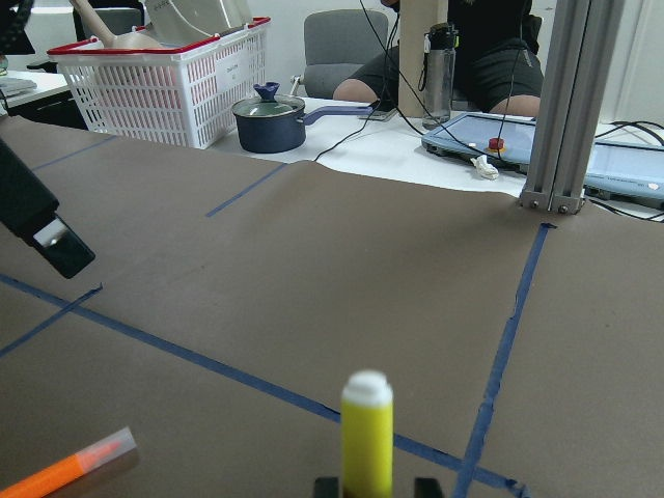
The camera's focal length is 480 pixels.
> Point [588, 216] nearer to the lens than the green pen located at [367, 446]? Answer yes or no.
No.
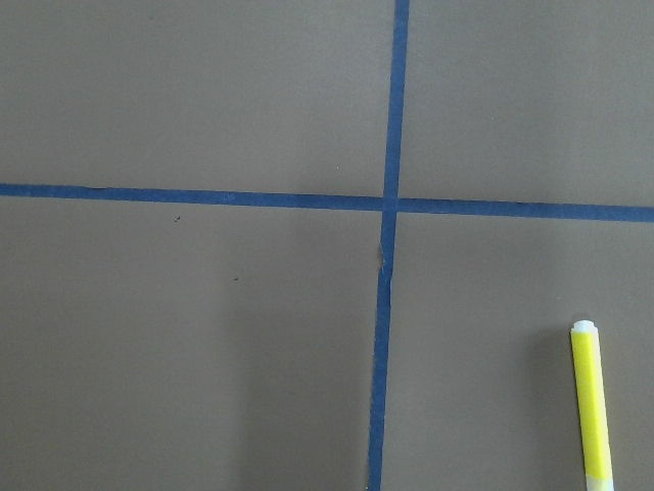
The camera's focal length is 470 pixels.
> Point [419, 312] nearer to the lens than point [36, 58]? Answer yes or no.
Yes.
